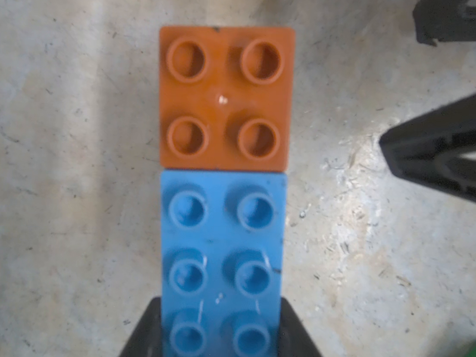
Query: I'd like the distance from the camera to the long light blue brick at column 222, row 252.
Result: Approximately 0.068 m.
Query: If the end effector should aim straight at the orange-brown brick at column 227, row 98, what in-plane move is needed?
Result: Right by 0.004 m and up by 0.067 m.
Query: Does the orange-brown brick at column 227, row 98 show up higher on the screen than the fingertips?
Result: Yes.
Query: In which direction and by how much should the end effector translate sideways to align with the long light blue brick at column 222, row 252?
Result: Right by 0.003 m.
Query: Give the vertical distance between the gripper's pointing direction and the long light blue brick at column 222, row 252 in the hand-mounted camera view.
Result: Up by 0.035 m.
